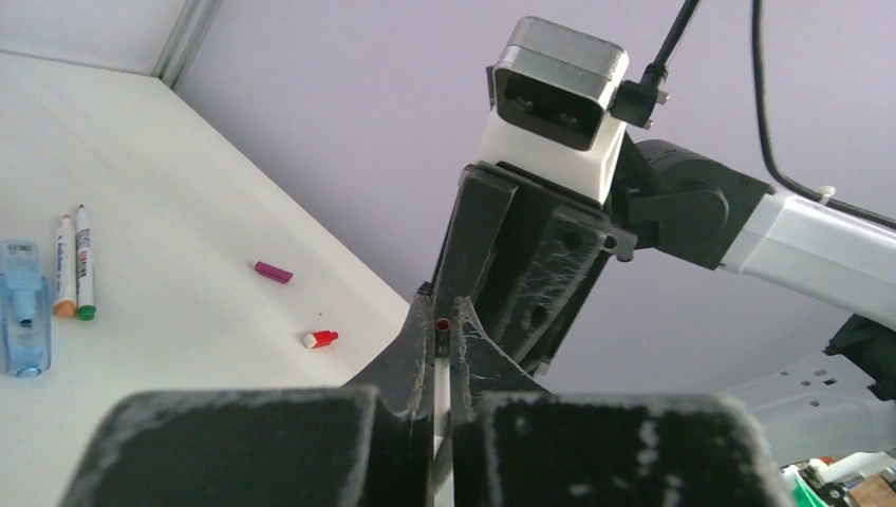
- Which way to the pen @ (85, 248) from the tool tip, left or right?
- left
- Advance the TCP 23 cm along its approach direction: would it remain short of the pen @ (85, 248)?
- no
